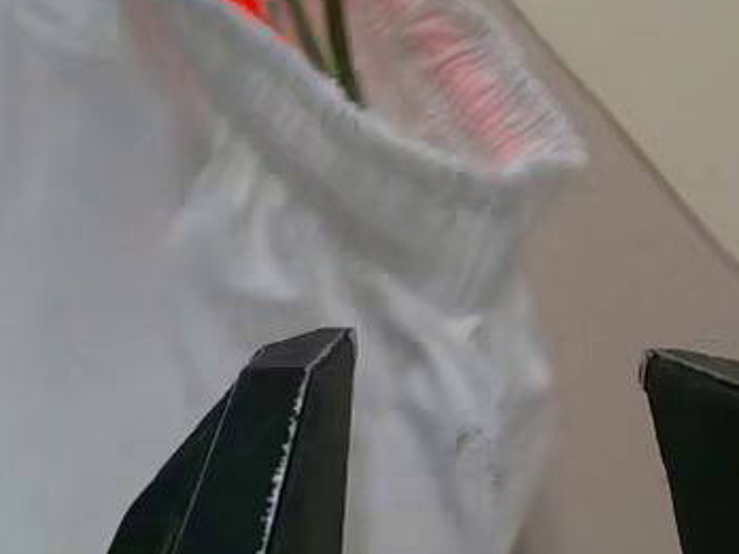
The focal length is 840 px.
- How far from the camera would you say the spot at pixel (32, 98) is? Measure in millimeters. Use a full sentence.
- The depth of the spot at pixel (32, 98) is 281 mm.
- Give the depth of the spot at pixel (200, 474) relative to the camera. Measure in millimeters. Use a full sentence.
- Measured from the camera, the spot at pixel (200, 474) is 68 mm away.
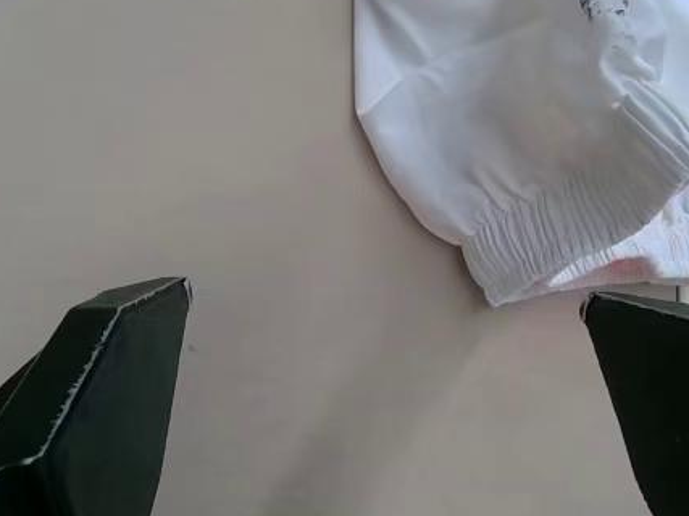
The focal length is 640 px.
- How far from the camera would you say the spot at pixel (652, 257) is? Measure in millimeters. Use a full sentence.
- The depth of the spot at pixel (652, 257) is 231 mm.
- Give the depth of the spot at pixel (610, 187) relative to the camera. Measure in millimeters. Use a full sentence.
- Measured from the camera, the spot at pixel (610, 187) is 174 mm away.
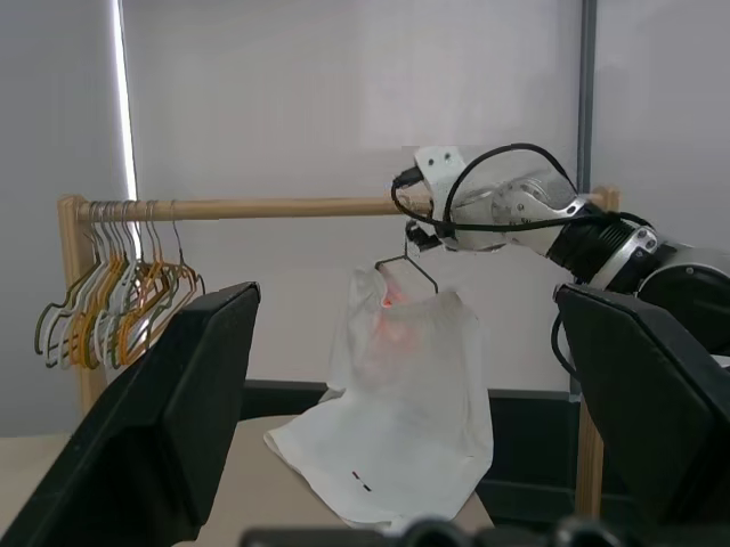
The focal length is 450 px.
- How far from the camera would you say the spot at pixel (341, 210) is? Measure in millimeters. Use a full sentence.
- The depth of the spot at pixel (341, 210) is 655 mm.
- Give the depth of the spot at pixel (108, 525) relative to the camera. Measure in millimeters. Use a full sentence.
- Measured from the camera, the spot at pixel (108, 525) is 60 mm away.
